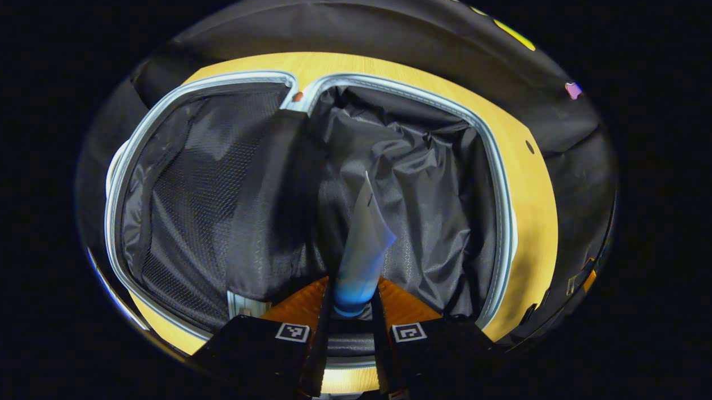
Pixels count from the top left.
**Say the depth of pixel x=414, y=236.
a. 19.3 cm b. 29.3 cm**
a

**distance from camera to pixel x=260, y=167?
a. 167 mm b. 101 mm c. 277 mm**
b

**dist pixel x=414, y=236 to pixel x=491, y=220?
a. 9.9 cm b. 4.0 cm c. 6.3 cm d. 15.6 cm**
a

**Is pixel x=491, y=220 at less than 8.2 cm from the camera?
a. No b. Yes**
a

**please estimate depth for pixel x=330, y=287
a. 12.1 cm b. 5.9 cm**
a

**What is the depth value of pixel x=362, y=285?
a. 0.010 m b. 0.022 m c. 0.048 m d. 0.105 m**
d

